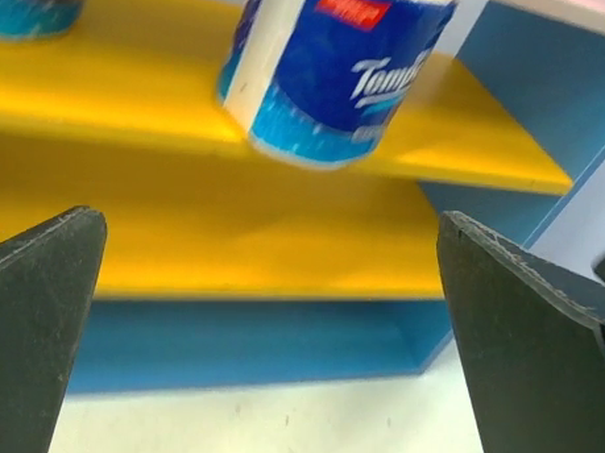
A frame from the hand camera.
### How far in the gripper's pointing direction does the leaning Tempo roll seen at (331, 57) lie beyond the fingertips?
Around 0.143 m forward.

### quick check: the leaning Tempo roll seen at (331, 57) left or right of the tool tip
Should be right.

